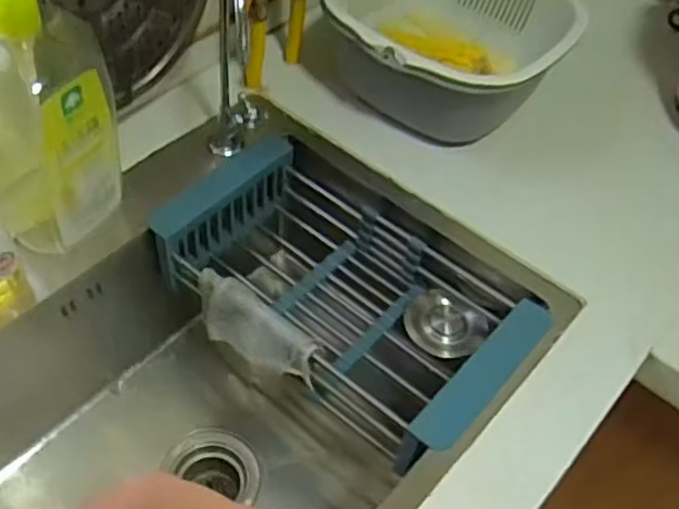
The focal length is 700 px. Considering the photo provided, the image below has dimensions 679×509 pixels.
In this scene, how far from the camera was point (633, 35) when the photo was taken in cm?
93.3

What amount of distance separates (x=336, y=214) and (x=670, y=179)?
0.379 m

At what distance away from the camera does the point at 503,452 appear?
1.863 ft

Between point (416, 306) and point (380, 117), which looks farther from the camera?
point (380, 117)

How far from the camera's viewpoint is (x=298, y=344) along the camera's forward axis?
0.627m

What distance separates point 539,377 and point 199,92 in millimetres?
492

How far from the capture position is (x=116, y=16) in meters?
0.672

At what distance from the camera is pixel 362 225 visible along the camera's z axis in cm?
76.6

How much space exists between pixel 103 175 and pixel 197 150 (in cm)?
18.8

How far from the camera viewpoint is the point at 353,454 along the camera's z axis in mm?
834

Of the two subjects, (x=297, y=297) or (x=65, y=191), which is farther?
(x=297, y=297)

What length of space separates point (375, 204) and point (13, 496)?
488 millimetres

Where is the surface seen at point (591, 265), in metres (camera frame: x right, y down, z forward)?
(0.308, 0.016, 0.880)

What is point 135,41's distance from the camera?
0.700 meters

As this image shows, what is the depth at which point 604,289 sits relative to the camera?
2.888ft

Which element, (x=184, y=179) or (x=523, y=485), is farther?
(x=184, y=179)

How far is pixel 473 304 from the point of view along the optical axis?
726mm

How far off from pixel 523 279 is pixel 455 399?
0.539 ft

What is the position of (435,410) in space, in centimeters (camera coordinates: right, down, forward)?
(8.0, 13.4, 59.1)

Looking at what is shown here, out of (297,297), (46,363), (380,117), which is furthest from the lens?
(380,117)

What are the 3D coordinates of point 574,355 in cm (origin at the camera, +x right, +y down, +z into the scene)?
(21.0, 9.2, 63.7)

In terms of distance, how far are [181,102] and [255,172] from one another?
0.388 feet

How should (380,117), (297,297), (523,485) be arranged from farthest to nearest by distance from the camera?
(380,117) > (297,297) > (523,485)
